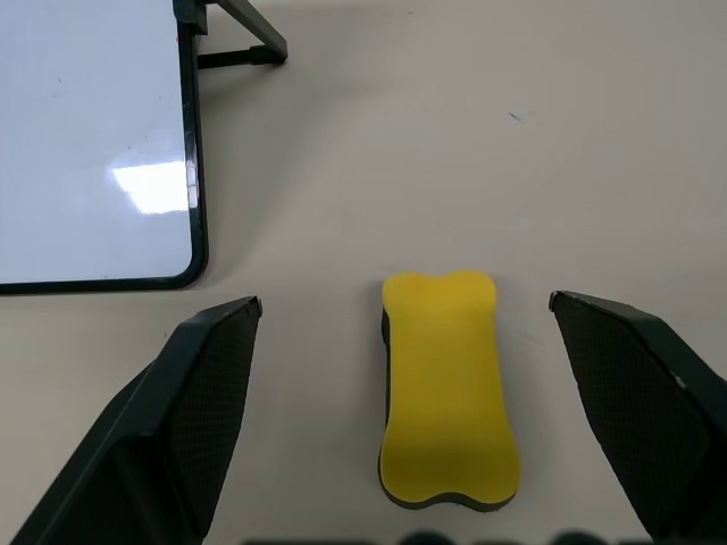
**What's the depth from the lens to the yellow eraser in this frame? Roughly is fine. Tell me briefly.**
About 127 mm.

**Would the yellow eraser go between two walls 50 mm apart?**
yep

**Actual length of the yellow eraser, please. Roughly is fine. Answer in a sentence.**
It comes to about 68 mm.

